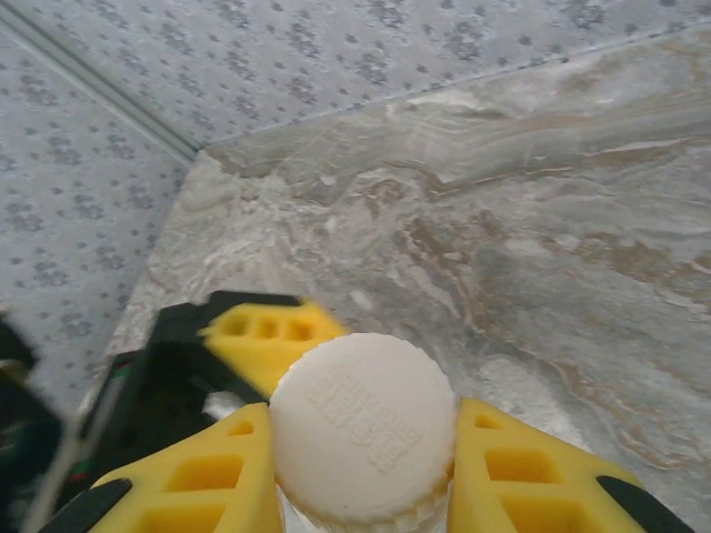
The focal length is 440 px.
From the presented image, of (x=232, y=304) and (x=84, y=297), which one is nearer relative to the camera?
(x=232, y=304)

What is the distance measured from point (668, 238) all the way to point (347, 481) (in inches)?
12.32

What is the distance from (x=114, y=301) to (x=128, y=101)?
0.328 meters

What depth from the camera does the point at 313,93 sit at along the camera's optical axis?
58.5 cm

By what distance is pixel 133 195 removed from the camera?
0.732 meters

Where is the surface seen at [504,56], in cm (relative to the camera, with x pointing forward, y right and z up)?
(45.0, 15.4, 22.1)

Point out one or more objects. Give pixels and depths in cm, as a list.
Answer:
- ribbed cap [363, 426]: 8.3 cm

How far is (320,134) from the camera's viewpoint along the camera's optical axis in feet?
1.899

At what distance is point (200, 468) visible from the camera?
7.0cm

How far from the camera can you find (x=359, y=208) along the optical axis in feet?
1.566

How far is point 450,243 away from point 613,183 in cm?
13.6

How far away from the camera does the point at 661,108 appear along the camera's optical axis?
33.8cm

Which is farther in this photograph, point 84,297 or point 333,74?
point 84,297

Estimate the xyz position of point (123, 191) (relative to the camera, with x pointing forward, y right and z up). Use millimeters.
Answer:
(719, -389, 126)

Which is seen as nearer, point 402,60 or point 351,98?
point 402,60

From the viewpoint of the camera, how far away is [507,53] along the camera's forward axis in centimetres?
44.6

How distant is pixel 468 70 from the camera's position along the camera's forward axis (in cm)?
47.5

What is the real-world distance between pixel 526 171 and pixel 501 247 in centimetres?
7.6
